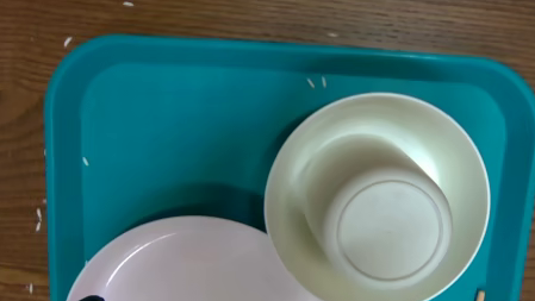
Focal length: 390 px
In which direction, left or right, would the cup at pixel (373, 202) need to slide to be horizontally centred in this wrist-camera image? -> Left.
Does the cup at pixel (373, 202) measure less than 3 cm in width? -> No.
